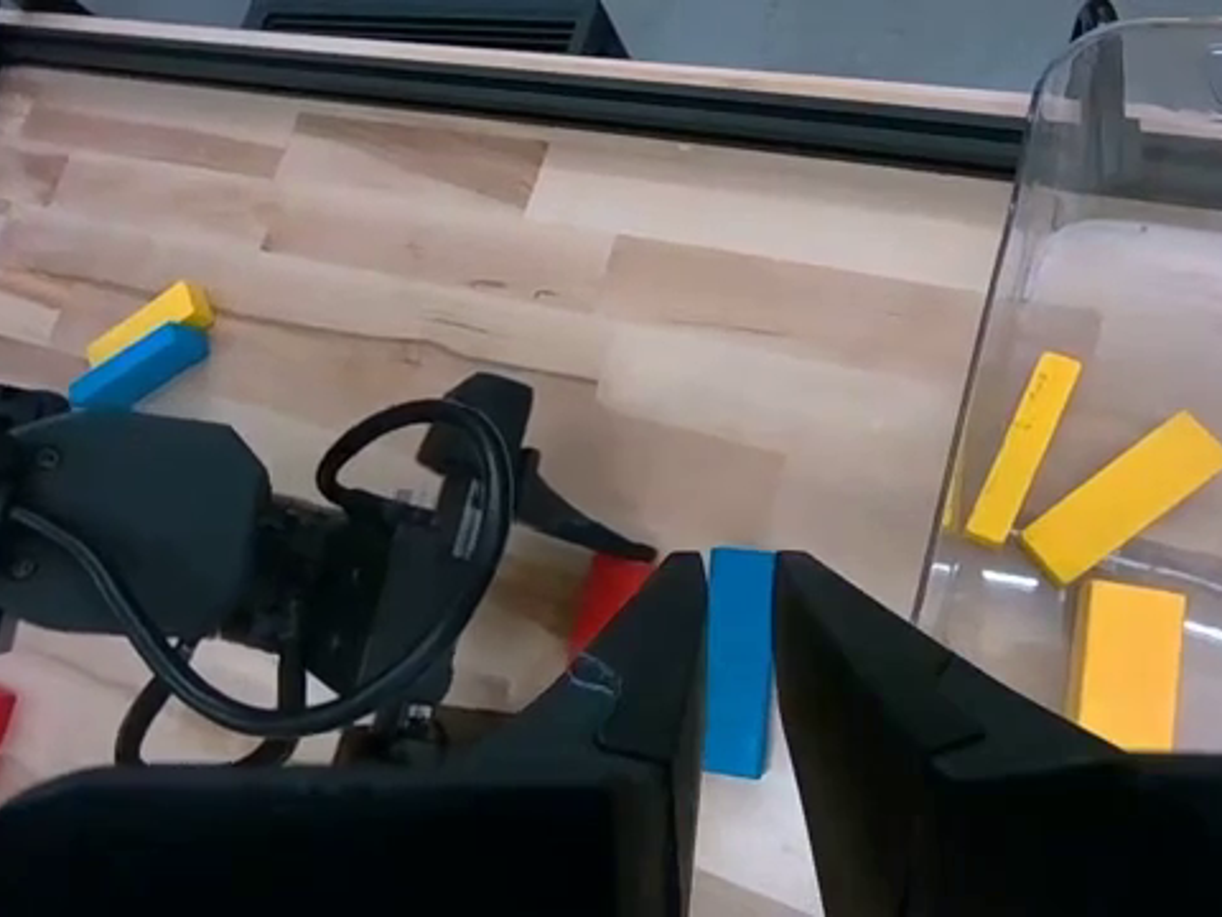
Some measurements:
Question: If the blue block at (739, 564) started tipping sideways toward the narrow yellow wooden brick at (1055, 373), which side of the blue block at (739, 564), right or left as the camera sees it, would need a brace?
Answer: right

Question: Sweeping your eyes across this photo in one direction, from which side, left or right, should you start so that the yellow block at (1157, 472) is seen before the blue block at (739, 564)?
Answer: right

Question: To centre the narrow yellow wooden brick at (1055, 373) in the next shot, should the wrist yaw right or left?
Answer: right

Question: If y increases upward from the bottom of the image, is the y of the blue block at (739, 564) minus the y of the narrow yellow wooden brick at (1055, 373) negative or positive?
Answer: negative

